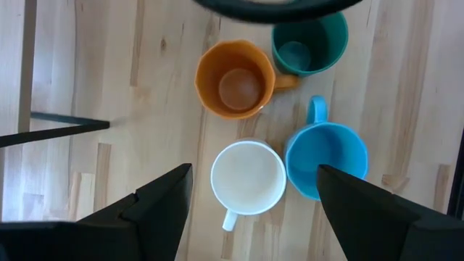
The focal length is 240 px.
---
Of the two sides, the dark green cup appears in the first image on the right.
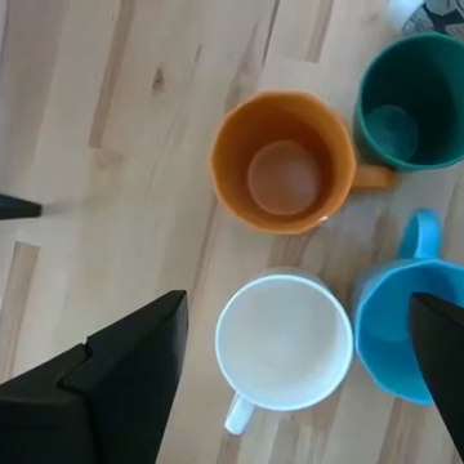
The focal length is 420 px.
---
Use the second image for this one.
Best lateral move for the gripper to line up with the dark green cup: right.
